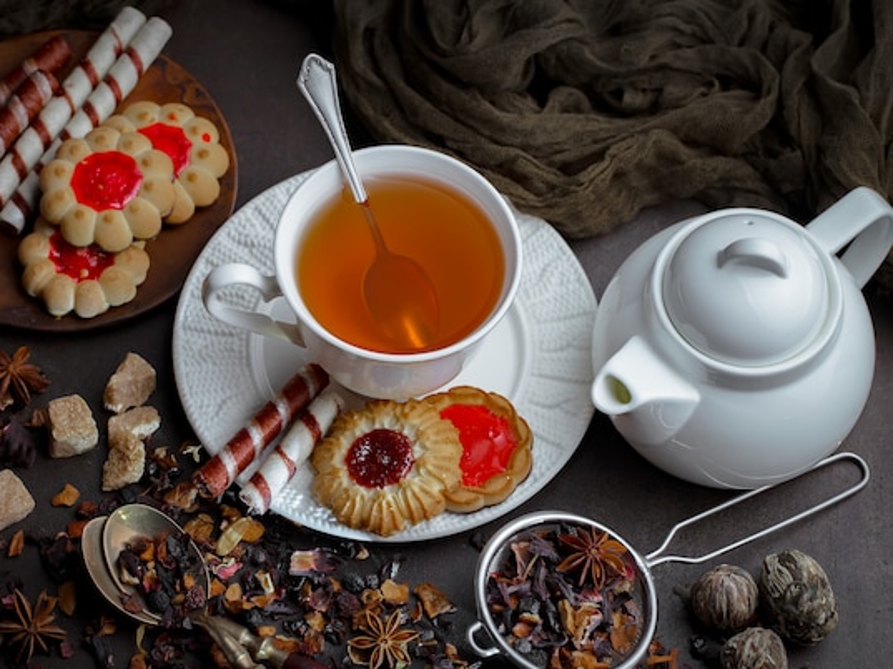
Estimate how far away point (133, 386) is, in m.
0.677
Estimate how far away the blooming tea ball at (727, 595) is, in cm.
64.3
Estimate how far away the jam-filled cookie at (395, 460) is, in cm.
63.6
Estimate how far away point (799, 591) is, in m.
0.642
